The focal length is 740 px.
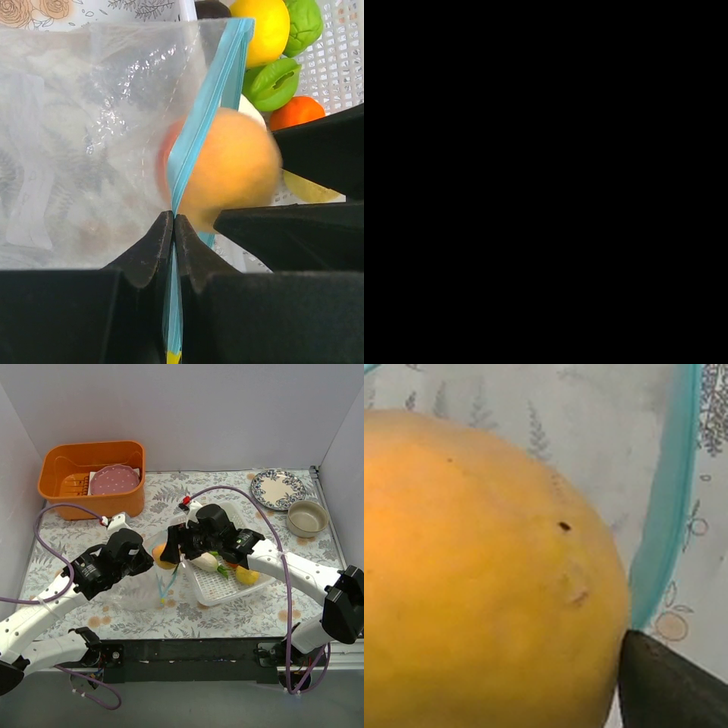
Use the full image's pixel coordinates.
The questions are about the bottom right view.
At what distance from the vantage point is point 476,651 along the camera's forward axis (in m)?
0.119

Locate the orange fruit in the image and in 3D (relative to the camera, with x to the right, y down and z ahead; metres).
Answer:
[417, 577], at (-0.021, 0.005, 0.117)

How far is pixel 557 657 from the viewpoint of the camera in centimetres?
12.5

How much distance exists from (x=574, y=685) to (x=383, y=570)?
3.8 cm

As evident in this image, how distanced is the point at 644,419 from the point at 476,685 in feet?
0.708

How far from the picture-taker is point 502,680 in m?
0.121

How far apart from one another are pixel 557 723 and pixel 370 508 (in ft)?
0.160

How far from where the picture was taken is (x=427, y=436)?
0.433 feet

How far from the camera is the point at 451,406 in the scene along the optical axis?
351 mm

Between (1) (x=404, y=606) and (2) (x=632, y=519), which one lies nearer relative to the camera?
(1) (x=404, y=606)

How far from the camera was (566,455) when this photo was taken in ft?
1.078

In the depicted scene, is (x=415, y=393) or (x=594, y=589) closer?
(x=594, y=589)

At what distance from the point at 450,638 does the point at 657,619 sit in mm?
205

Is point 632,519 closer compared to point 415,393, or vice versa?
point 632,519

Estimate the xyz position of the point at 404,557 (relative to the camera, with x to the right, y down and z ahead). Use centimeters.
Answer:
(-2.3, 0.2, 11.7)

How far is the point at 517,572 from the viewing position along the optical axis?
0.401 ft

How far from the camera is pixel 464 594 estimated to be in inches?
4.66

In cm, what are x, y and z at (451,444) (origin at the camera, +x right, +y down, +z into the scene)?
(-1.7, -1.8, 13.2)
